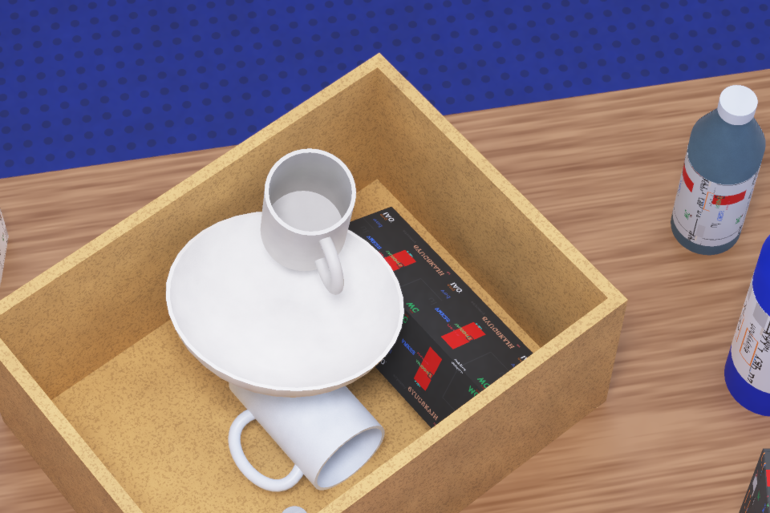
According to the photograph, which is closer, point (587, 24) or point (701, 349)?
point (701, 349)

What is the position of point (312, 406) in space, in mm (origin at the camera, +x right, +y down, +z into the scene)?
(-57, 119, 1627)

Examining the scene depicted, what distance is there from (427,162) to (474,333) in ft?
0.507

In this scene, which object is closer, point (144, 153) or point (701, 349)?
point (701, 349)

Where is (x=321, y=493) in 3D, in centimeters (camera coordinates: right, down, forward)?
(-5.2, 19.2, 166.7)

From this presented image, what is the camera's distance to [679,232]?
5.845 feet

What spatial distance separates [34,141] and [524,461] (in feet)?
3.865

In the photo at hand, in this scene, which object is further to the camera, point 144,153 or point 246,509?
point 144,153

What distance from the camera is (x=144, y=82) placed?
8.904 feet

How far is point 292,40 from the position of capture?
2.750m

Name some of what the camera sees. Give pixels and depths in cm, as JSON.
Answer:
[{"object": "mug", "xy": [309, 436], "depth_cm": 162.1}, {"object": "bowl", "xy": [281, 312], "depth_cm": 165.9}]

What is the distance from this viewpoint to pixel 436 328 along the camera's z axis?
1.643 m

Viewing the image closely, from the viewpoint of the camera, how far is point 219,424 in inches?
66.86

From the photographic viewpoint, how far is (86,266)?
1.593 meters

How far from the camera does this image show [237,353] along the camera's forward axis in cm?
162.3

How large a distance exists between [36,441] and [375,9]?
128.1cm

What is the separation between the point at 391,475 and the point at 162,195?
0.982ft

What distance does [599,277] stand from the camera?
1578 mm
